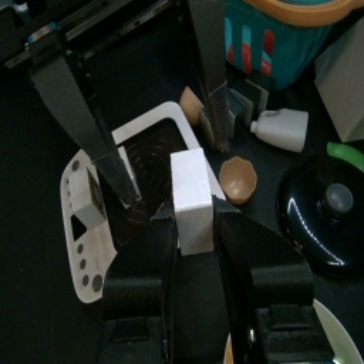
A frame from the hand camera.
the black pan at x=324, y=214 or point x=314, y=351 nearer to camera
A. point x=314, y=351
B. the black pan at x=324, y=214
A
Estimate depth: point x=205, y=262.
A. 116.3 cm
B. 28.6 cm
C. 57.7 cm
B
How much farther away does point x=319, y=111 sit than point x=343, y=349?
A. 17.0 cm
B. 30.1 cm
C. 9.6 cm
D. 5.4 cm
A
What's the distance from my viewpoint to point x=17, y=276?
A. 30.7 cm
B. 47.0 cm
A
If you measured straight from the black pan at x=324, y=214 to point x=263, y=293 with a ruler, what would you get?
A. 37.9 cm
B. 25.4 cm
B
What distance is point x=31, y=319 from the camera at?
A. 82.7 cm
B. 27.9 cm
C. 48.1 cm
B
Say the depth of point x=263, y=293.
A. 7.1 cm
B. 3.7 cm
A
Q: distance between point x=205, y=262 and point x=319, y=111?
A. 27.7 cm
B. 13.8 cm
A
